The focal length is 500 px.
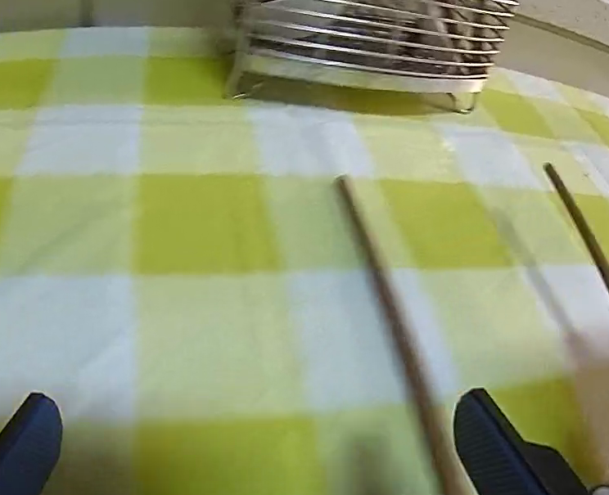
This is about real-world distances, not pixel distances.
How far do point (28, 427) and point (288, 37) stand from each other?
0.748 ft

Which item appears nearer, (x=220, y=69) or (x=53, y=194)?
(x=53, y=194)

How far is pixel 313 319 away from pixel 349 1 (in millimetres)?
172

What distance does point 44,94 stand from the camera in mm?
243

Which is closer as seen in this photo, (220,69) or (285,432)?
(285,432)

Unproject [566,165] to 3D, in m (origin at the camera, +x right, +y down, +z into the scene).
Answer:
(0.179, -0.056, 0.307)

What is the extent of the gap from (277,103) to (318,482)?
20.3 cm

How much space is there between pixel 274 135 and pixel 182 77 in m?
0.07

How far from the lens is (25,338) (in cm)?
15.0

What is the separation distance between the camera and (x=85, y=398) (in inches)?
5.60

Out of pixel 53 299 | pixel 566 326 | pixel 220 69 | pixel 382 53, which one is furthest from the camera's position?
pixel 220 69

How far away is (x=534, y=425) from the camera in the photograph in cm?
16.9

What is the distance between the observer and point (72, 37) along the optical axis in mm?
292

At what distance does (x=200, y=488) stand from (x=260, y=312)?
6.7 centimetres

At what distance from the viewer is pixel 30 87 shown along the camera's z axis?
24.6 cm

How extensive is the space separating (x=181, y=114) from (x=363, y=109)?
107 mm

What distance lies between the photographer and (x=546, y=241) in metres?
0.24

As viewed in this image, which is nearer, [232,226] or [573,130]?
[232,226]

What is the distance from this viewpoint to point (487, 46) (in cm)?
28.0

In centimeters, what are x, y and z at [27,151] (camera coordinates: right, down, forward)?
(-13.0, -4.6, 21.1)

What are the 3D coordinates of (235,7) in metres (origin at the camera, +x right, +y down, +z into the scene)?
(-0.039, -0.143, 0.274)

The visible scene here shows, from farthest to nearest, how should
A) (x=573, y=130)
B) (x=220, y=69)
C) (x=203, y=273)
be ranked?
(x=573, y=130) → (x=220, y=69) → (x=203, y=273)

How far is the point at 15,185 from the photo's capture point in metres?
0.20
